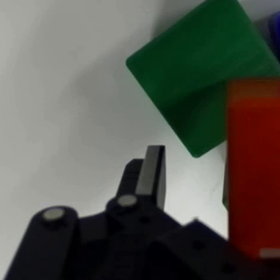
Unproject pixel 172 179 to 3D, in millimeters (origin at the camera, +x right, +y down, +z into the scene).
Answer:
(18, 22, 223)

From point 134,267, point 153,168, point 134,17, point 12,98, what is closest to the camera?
point 134,267

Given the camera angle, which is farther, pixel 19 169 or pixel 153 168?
pixel 19 169

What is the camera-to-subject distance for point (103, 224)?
11.8 centimetres

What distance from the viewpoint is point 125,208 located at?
0.380ft

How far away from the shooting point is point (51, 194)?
0.242 m

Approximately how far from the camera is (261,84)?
131mm

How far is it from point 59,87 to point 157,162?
0.098 metres

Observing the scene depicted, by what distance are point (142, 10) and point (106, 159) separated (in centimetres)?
8.3

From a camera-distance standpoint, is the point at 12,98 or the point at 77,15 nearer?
the point at 77,15

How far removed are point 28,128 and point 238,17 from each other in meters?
0.137

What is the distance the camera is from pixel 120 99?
0.217 m

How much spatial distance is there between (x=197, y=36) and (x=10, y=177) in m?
0.147

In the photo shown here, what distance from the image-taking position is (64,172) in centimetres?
23.6

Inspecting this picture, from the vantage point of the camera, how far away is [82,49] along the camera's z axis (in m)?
0.214

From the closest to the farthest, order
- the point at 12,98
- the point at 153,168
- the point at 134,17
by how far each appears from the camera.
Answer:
1. the point at 153,168
2. the point at 134,17
3. the point at 12,98

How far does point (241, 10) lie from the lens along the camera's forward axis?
144 mm

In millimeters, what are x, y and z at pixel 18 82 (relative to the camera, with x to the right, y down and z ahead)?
(-65, -31, 227)

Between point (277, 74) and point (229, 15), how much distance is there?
0.095ft

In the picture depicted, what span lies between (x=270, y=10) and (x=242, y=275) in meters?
0.145

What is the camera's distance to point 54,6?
0.211 meters

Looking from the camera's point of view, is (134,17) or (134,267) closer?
(134,267)

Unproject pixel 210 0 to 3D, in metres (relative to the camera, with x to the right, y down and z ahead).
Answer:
(0.026, -0.052, 0.145)
